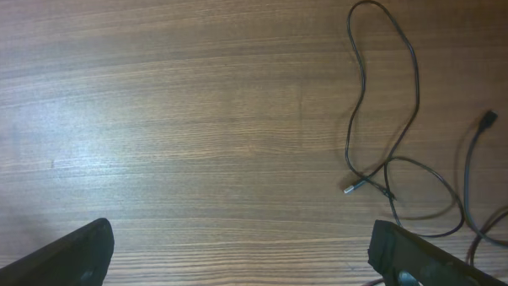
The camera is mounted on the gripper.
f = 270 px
What's the remaining forward stroke to the black plug seen at <487, 120>?

28.1 cm

How far across, left or right, is the silver plug seen at <351, 188> from the jaws?

right by 14.4 cm

How far to the left or right of where the gripper is pointing is the black plug seen at <487, 120>?

right by 33.4 cm

How far in front of the tool tip does the silver plug seen at <351, 188> sit along the gripper's pointing direction, ignoring sideways offset?

24.0 cm

